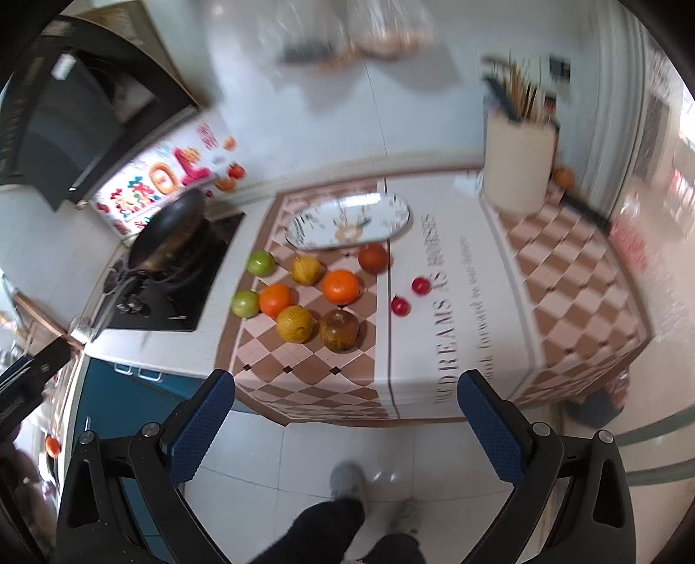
Prompt: Putting the small red fruit at (399, 304) and the green fruit at (244, 304) in a lunchbox without changing their sideways order in the image, on which side does the green fruit at (244, 304) end up: right or left?
[A] right
[B] left
Response: B

Prompt: If a text caption were centered exactly between the small red fruit at (399, 304) and the green fruit at (244, 304), on which side of the caption would the small red fruit at (399, 304) be: left or right?
[A] right
[B] left
Response: A

